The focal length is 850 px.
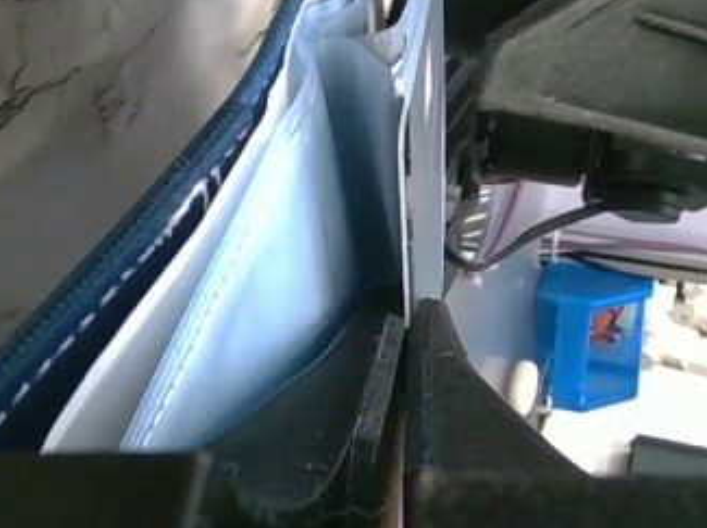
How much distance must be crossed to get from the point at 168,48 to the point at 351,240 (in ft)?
0.315

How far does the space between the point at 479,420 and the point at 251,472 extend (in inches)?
1.01

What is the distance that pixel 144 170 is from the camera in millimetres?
207

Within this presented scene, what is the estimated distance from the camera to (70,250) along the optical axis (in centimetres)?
18.8

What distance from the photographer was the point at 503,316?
0.697m

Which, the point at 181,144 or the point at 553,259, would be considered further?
the point at 553,259

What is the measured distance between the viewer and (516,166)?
48.4 centimetres

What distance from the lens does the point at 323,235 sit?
12.8 centimetres

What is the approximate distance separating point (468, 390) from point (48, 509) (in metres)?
0.071

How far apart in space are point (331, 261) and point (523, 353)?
717mm

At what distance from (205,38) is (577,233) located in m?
0.666

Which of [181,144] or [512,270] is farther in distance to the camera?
[512,270]

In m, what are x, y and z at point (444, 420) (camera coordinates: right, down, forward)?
(0.010, 0.016, 0.090)

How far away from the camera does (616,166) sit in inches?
17.68

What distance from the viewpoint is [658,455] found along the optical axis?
2.705 m

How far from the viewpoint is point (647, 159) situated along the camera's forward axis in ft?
1.444

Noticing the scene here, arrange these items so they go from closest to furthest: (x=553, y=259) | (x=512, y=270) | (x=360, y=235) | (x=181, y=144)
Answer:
(x=360, y=235) → (x=181, y=144) → (x=512, y=270) → (x=553, y=259)

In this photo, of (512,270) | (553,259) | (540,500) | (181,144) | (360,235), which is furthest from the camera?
(553,259)

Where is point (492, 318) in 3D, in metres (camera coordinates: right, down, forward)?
(0.108, 0.042, 0.657)

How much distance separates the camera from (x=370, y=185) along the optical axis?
0.132 m

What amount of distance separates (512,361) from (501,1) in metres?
0.621

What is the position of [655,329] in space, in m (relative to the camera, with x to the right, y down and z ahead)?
(0.525, 0.114, 1.444)
